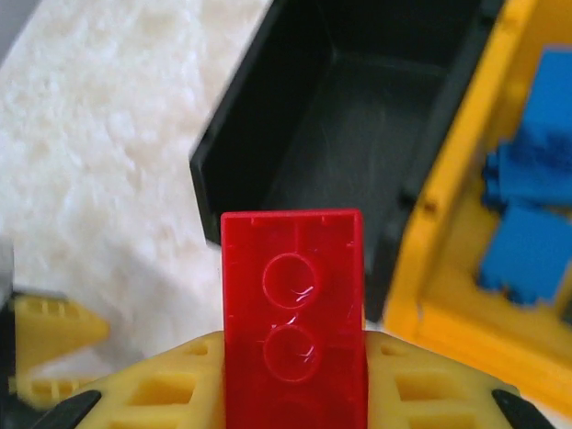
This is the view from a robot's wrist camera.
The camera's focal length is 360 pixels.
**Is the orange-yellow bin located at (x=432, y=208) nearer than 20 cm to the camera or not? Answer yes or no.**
Yes

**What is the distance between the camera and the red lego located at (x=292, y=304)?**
8 cm

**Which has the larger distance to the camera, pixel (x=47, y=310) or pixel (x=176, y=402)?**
Pixel (x=47, y=310)

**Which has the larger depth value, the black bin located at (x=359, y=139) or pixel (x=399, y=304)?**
The black bin located at (x=359, y=139)

